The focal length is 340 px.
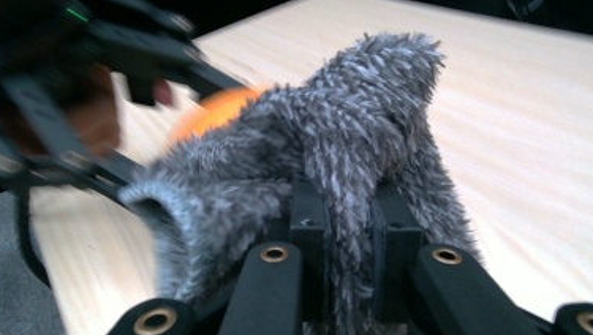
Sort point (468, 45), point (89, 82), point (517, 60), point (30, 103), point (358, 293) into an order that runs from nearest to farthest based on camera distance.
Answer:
point (358, 293)
point (30, 103)
point (89, 82)
point (517, 60)
point (468, 45)

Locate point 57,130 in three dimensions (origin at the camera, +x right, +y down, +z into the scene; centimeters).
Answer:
(-9.4, -1.5, 13.8)

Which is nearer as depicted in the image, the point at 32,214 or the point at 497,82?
the point at 32,214

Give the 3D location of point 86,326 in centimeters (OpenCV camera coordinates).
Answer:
(-13.7, 10.4, 22.4)

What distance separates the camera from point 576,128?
0.296 meters

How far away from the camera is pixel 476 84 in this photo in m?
0.369

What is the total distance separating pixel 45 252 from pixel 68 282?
0.147ft

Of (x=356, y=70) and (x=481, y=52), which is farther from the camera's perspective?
(x=481, y=52)

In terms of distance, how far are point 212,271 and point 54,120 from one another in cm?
10.4

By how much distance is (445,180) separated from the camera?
99mm

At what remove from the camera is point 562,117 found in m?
0.309

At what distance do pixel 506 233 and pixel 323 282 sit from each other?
0.211 metres

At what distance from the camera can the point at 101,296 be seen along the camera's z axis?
23.9 cm

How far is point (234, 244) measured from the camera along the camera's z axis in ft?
0.276

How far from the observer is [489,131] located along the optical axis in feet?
1.011

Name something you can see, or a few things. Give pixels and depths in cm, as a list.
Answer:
- shaggy grey cloth [328, 174]: 8.3 cm

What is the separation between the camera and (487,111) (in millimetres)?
331

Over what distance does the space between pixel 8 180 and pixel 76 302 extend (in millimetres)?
148
